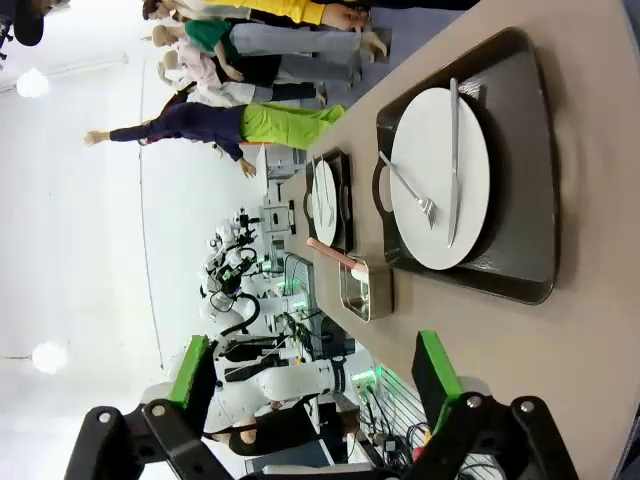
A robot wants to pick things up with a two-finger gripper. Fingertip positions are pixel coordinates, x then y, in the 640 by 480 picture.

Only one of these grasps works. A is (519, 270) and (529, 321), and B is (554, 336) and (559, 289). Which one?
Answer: A

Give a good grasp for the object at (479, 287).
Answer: [[502, 278], [502, 304]]

